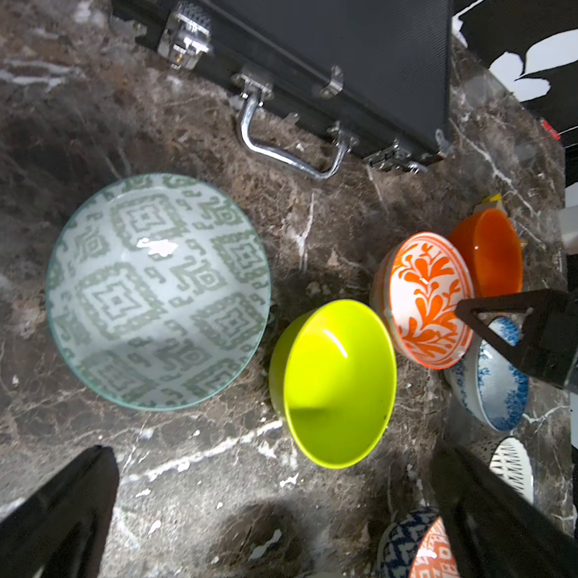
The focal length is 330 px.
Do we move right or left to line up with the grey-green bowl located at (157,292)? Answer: For the grey-green bowl located at (157,292), it's left.
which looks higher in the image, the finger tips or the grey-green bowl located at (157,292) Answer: In the image, the grey-green bowl located at (157,292) appears higher than the finger tips.
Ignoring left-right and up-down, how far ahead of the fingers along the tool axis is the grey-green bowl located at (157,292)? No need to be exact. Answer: 5 inches ahead.
